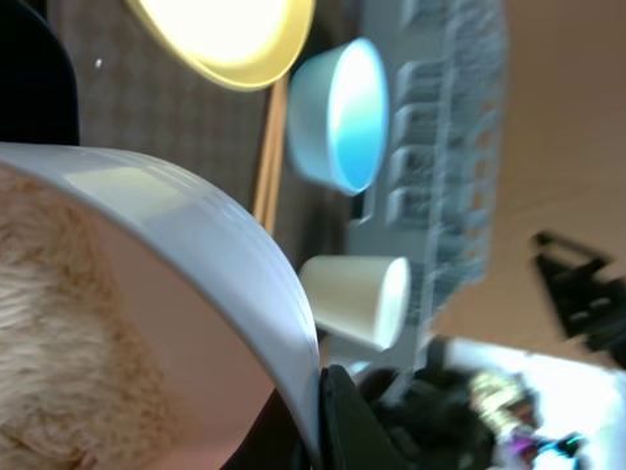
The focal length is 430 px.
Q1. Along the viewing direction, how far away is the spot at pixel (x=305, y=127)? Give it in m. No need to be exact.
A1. The camera is 0.32m from the spot at pixel (x=305, y=127).

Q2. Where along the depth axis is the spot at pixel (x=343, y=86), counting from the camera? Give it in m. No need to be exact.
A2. About 0.38m from the camera.

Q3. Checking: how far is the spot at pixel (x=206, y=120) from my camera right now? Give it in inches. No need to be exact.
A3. I'd say 10in.

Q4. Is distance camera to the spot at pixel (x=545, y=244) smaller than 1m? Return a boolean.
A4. true

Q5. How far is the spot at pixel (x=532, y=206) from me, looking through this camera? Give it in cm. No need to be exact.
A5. Close to 95cm.

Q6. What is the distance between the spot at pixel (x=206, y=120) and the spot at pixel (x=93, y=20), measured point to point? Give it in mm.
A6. Approximately 83mm.

